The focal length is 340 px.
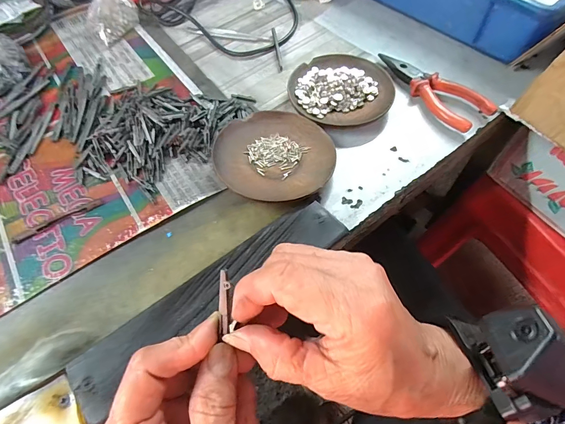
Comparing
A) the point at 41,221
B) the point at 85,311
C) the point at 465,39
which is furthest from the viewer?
the point at 465,39

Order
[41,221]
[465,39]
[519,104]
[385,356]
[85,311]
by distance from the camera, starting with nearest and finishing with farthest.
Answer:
[385,356] → [85,311] → [41,221] → [519,104] → [465,39]

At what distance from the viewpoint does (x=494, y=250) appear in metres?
0.522

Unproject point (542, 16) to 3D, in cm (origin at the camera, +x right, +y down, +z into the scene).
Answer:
(26.4, -19.8, 34.5)

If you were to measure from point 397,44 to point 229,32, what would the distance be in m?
0.224

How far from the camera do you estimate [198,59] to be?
43.3cm

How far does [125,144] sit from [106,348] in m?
0.199

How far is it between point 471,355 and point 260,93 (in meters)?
0.331

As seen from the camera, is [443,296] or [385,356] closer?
[385,356]

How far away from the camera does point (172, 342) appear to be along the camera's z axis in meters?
0.163

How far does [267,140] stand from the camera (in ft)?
1.124

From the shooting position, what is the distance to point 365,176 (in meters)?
0.330

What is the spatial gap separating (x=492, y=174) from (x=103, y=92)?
529 mm

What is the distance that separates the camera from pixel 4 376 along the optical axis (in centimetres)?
23.7

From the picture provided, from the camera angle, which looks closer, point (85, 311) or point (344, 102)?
point (85, 311)

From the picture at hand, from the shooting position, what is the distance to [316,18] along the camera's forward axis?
18.81 inches

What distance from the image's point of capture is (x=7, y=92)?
401 mm

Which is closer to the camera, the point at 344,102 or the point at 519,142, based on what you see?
the point at 344,102

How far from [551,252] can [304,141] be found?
37.0 cm

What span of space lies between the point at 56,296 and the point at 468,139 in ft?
1.350

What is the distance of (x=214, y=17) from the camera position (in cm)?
47.8

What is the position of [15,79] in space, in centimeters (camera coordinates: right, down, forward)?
(-31.8, -15.8, 40.5)

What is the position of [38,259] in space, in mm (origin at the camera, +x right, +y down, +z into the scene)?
(-208, 41, 289)
